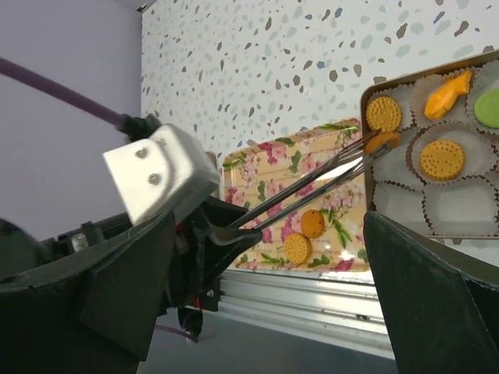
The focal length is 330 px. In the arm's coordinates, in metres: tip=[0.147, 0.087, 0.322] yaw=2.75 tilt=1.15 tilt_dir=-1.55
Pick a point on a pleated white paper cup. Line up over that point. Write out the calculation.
Pleated white paper cup: at (461, 208)
Where the gripper would land: (445, 218)
Offset right in the picture ≈ 0.016 m
Offset up in the picture ≈ 0.011 m
Picture right, in the arm's axes = (cos(yaw), sin(yaw)) = (cos(2.75), sin(2.75)) = (-0.924, 0.382)
Picture up, in the arm's axes = (-sin(yaw), cos(yaw)) = (-0.382, -0.924)
Move = offset right * picture right + offset up * picture up = 0.016 * (-0.924, 0.382) + 0.011 * (-0.382, -0.924) = (-0.019, -0.004) m
New position = tip + move = (0.147, 0.087) + (-0.019, -0.004) = (0.128, 0.083) m
Length of the move = sqrt((-0.019)^2 + (-0.004)^2) = 0.019 m
Lined up before the move (within 0.02 m)? 0.019 < 0.02, so yes
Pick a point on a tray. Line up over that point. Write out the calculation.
Tray: at (259, 170)
Where the gripper would land: (445, 218)
Offset right in the picture ≈ -0.304 m
Offset up in the picture ≈ 0.086 m
Picture right, in the arm's axes = (cos(yaw), sin(yaw)) = (cos(2.75), sin(2.75)) = (-0.924, 0.382)
Picture up, in the arm's axes = (-sin(yaw), cos(yaw)) = (-0.382, -0.924)
Move = offset right * picture right + offset up * picture up = -0.304 * (-0.924, 0.382) + 0.086 * (-0.382, -0.924) = (0.248, -0.196) m
New position = tip + move = (0.147, 0.087) + (0.248, -0.196) = (0.395, -0.109) m
Length of the move = sqrt(0.248^2 + (-0.196)^2) = 0.316 m
Lined up before the move (within 0.02 m)? 0.316 >= 0.02, so no
